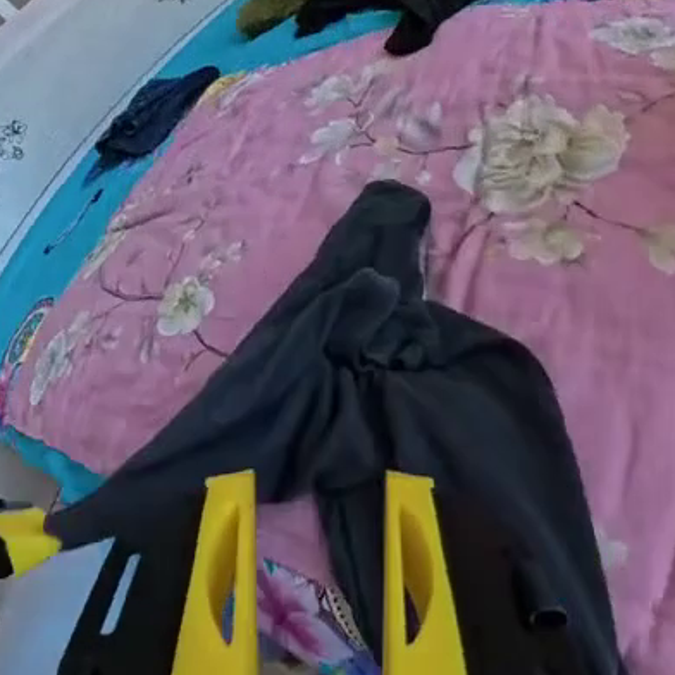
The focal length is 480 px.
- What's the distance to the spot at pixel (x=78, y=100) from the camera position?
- 1295mm from the camera.
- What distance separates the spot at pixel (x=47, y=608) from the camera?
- Looks like 381mm.
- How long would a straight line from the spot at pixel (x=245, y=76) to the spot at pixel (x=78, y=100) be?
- roughly 631mm
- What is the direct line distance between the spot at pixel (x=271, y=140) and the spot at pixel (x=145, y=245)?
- Just about 249mm.
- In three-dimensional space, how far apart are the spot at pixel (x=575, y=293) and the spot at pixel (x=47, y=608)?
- About 562mm.
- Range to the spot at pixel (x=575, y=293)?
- It's about 334mm away.
